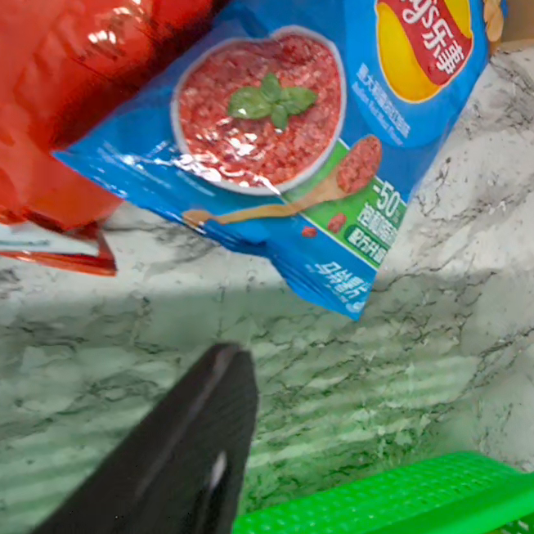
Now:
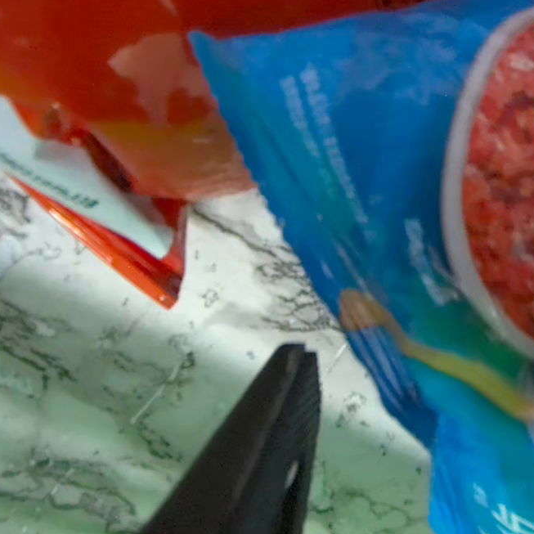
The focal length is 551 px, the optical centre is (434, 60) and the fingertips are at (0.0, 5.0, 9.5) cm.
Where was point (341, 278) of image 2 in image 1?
[177, 210]
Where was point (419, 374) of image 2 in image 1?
[235, 228]
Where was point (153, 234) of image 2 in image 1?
[85, 244]
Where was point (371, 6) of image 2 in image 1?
[127, 96]
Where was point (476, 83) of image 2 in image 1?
[175, 109]
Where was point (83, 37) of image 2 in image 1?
[11, 176]
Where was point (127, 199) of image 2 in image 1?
[63, 234]
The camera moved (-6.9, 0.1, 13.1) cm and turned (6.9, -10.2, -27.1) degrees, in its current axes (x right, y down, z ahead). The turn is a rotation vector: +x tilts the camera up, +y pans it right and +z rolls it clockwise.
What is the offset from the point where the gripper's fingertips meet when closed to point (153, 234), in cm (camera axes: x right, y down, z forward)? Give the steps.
In image 1: (85, 244)
Lens distortion: small, but non-square pixels can throw off triangulation
Depth ≈ 11.0 cm
Right of the camera ≈ -5.6 cm
Down from the camera ≈ 3.3 cm
Offset = (right, down, depth) - fingertips = (-5.6, 3.3, 11.0) - (0.0, 5.0, 9.5) = (-5.6, -1.7, 1.5) cm
Would the fingertips close on that exact spot? no
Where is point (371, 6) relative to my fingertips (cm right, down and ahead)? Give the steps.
In image 1: (127, 96)
Lens distortion: small
Corrected for the turn = (127, 96) rotated by (-6.9, 10.2, 27.1) degrees = (243, 44)
Disparity in x = 243 - 371 = -128 px
Pixels from centre = 243 - 434 = -191 px
Depth = (focal length × move right - pixels from centre × move ahead) / disparity = (551 × (-6.9) - (-191) × 13.1) / (-128) = (-3801.9 - (-2502.1)) / (-128) = -1299.8 / (-128) = 10.2 cm
Right of the camera = (x - centre x) × depth / focal length = (371 - 434) × 10.2 / 551 = -1.2 cm
Down from the camera = (y - centre y) × depth / focal length = (6 - 60) × 10.2 / 551 = -1.0 cm
Offset = (right, down, depth) - fingertips = (-1.2, -1.0, 10.2) - (0.0, 5.0, 9.5) = (-1.2, -6.0, 0.7) cm
Would the fingertips close on that exact spot? no
